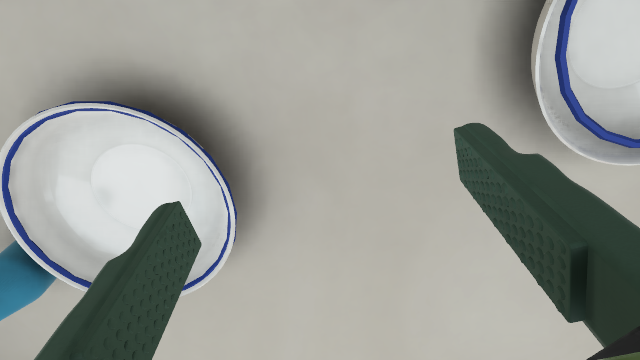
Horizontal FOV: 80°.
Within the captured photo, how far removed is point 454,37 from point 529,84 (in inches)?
3.36

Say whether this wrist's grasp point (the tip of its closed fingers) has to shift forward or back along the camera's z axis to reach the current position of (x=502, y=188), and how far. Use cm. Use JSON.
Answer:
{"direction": "back", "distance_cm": 4.6}

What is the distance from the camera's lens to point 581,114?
0.30 m

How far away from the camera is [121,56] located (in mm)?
333

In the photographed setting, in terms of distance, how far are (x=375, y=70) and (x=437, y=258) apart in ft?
0.74

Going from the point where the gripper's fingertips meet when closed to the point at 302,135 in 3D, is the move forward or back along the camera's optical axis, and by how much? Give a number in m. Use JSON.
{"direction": "forward", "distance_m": 0.221}

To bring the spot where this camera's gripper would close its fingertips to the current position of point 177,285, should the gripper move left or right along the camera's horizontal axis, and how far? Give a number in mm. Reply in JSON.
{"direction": "left", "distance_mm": 48}

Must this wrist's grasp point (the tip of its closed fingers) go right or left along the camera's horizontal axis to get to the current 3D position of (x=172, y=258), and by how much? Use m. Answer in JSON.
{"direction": "left", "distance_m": 0.050}

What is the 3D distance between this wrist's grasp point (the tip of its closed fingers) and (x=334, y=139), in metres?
0.23

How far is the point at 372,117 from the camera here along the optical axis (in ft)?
1.18

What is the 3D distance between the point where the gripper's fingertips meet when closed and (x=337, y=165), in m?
0.24

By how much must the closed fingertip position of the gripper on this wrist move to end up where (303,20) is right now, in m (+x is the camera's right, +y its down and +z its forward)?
(-0.013, -0.138, 0.176)

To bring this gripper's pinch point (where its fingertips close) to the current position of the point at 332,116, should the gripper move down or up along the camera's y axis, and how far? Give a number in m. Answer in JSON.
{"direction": "up", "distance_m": 0.064}

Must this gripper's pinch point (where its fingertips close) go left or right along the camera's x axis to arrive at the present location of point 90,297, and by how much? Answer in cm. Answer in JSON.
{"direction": "left", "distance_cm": 6.2}

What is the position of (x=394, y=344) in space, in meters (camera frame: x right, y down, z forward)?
(0.097, 0.215, 0.499)

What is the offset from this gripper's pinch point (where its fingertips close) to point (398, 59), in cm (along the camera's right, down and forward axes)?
(7.0, -11.0, 19.1)

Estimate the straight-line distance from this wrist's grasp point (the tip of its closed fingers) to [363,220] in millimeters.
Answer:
273

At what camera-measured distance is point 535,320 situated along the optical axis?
48.3cm

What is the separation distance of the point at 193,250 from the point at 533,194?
0.384 ft

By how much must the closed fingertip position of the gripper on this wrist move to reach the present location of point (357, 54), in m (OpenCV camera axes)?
(0.033, -0.114, 0.189)
